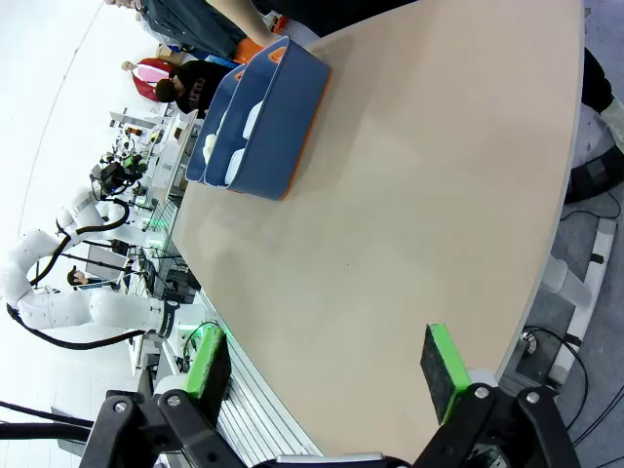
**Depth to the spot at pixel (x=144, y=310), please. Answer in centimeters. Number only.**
102.7

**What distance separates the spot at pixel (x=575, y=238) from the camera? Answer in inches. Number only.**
31.9

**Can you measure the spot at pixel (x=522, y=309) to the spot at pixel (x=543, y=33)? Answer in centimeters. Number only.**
26.5

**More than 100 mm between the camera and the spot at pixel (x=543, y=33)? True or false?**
true

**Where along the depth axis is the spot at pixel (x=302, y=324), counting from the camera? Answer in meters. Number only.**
0.456

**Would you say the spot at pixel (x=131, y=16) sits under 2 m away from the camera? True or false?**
false

